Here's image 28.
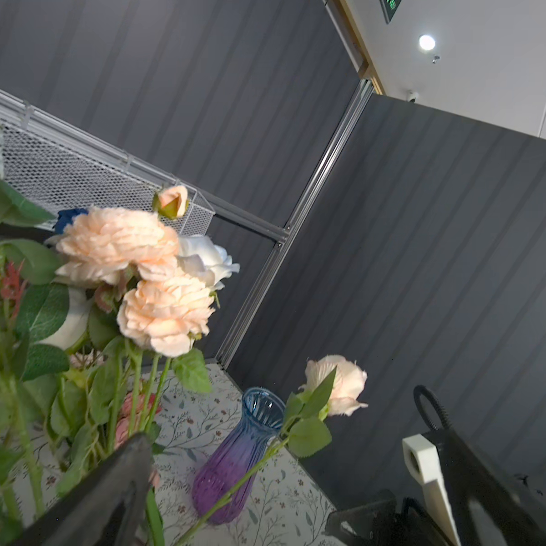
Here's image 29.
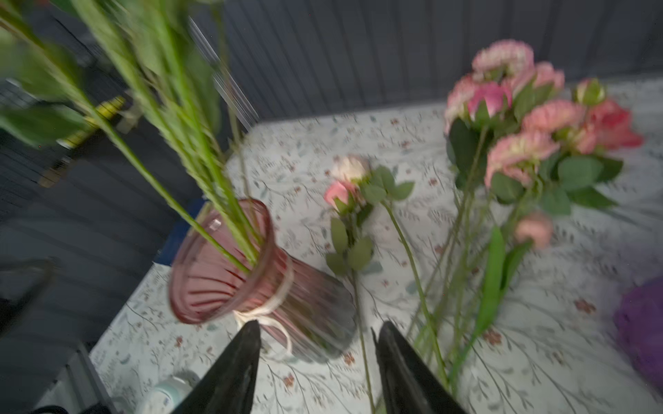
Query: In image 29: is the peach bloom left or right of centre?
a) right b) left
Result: a
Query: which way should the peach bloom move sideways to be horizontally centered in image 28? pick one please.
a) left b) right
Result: b
